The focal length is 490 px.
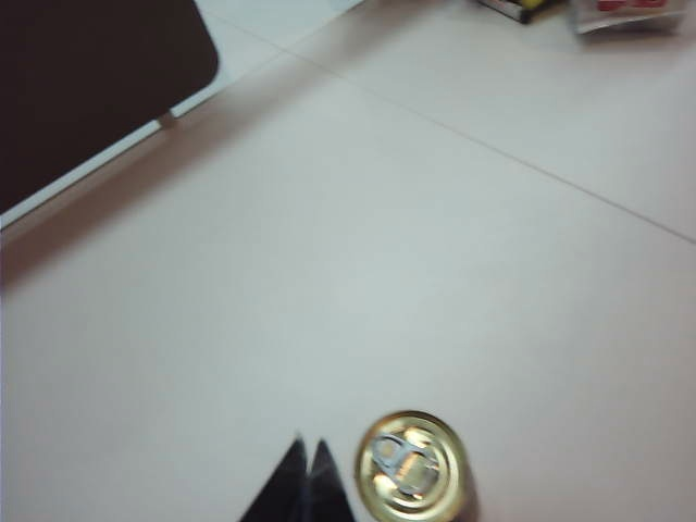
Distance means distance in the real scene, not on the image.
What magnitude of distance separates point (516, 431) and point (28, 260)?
1.729 ft

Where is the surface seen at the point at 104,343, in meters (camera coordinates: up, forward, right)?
(-0.074, 0.452, -0.230)

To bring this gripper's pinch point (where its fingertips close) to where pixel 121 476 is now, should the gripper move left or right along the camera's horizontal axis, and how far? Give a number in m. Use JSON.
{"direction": "left", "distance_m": 0.166}

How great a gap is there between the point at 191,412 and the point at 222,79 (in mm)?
499

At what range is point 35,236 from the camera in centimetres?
57.0

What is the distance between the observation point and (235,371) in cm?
40.6

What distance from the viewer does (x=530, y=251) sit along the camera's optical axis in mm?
421

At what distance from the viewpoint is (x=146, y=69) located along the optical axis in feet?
1.941

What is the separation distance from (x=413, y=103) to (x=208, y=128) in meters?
0.264

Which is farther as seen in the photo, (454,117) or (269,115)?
(269,115)

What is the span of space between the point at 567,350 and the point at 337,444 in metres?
0.179

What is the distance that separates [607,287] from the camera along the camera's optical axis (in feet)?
1.265

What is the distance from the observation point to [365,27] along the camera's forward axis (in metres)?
0.718

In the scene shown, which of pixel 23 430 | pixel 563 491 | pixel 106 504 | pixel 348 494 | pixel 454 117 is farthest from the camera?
pixel 454 117

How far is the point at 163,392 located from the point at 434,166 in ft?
1.086

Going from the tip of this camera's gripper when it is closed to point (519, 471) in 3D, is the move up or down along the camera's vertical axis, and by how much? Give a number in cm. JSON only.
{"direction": "down", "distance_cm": 9.6}

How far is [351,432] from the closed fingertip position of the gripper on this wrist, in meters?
0.274

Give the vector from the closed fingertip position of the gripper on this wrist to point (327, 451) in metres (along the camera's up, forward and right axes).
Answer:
(-0.096, 0.256, -0.012)

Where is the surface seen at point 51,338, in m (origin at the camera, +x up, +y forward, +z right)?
(-0.072, 0.468, -0.288)

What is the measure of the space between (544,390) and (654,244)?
0.527 feet

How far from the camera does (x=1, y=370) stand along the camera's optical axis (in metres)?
0.457

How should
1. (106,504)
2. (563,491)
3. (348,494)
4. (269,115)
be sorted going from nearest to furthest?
(563,491) < (348,494) < (106,504) < (269,115)

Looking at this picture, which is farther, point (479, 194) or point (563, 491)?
point (479, 194)

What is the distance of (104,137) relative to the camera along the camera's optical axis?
1.978 ft

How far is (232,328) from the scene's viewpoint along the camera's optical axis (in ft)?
1.421

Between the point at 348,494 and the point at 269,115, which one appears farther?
the point at 269,115

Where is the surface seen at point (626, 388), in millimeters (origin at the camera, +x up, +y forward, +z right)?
(-85, 335, 182)
